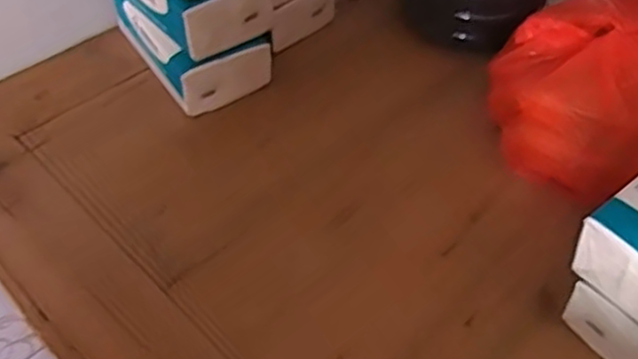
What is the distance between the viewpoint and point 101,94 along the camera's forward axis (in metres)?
0.678

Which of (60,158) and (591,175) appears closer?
(591,175)

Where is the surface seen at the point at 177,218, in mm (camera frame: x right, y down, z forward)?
(-113, 30, 584)

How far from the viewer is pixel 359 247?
0.563 m

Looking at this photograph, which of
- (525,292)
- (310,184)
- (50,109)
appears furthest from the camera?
(50,109)

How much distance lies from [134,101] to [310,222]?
22.2 cm

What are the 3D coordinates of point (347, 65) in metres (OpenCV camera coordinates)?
(0.029, -0.114, 0.677)

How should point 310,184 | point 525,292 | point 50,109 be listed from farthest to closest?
point 50,109 > point 310,184 > point 525,292

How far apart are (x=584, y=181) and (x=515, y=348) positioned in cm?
15.6

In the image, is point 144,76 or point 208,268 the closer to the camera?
point 208,268

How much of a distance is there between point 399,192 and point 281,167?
0.105 meters

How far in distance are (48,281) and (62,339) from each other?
0.048 meters

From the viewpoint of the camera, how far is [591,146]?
0.554 m

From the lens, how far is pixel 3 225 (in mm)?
583

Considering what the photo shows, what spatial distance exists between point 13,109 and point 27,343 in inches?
10.89

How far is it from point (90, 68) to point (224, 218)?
236 millimetres

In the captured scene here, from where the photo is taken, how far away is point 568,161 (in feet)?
1.853

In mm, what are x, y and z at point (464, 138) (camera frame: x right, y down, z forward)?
(135, -38, 629)

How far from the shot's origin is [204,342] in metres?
0.508

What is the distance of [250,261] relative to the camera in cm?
55.7

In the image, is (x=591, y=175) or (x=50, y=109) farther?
(x=50, y=109)

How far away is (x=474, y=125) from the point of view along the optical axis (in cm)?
63.8

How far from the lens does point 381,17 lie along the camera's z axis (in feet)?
2.468
